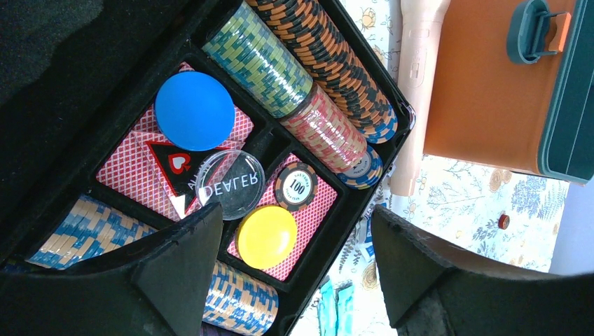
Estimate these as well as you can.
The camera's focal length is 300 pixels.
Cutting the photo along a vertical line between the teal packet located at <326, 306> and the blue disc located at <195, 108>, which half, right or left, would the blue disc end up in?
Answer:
left
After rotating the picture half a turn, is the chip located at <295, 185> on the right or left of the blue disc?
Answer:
left
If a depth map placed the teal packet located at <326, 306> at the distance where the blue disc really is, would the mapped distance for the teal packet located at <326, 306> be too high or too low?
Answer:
too low
